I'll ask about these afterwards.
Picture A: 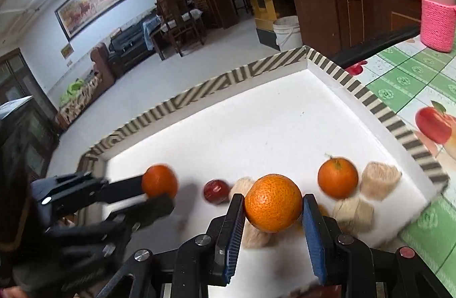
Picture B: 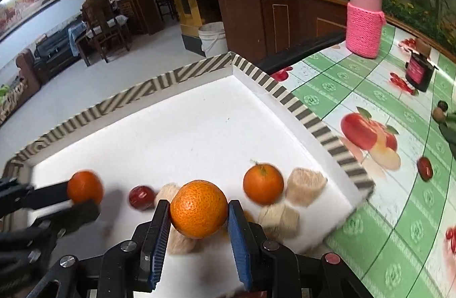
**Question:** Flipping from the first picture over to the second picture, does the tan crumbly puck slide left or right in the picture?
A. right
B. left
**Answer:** B.

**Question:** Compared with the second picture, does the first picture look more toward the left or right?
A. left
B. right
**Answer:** A.

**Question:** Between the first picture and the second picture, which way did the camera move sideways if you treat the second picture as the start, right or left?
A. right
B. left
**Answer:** B.

